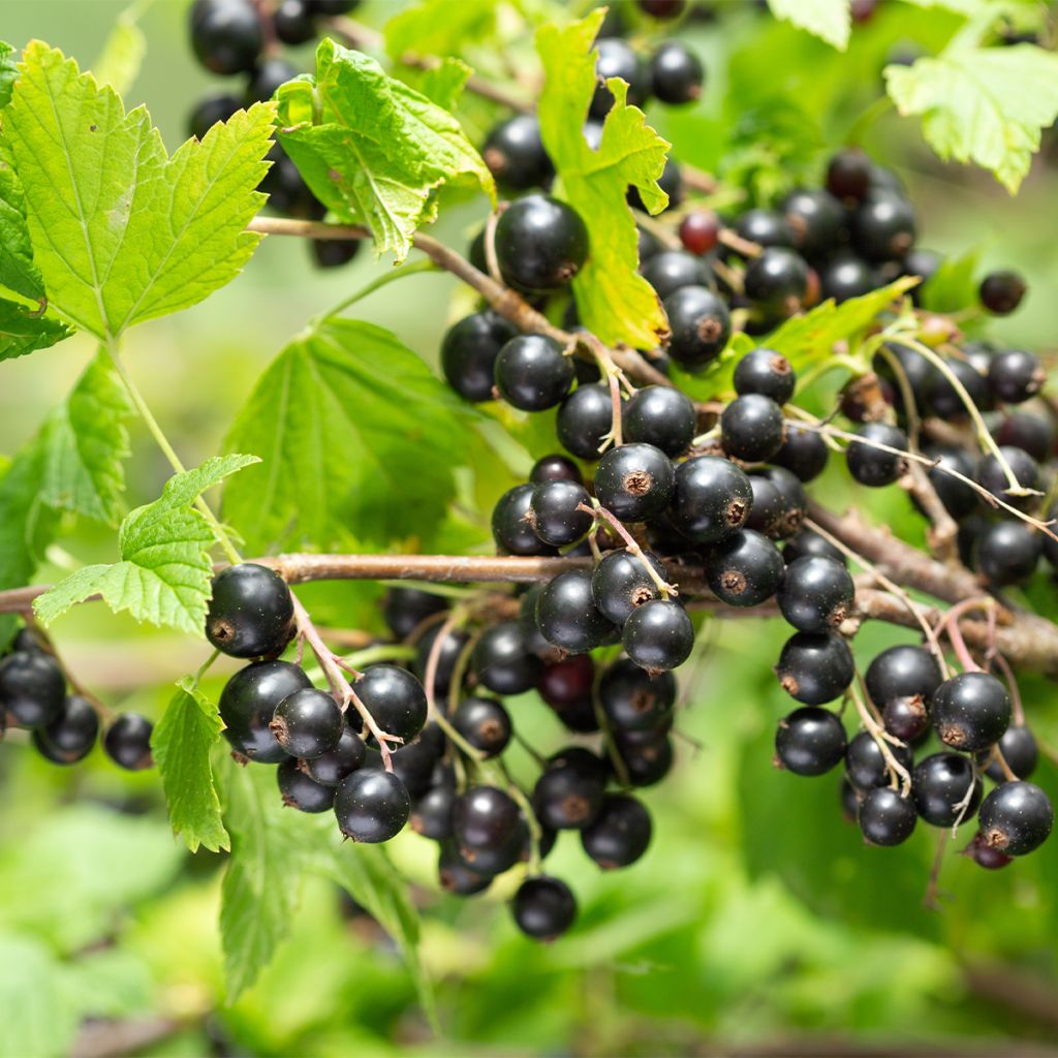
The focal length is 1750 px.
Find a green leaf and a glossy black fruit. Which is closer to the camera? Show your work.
Green leaf: at (603, 184), depth: about 22.5 cm
Glossy black fruit: at (258, 707), depth: about 19.8 cm
Compare the depths: 19.8 < 22.5
Closer to the camera: glossy black fruit
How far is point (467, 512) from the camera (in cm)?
26.4
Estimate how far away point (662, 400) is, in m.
0.21
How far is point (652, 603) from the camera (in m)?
0.19
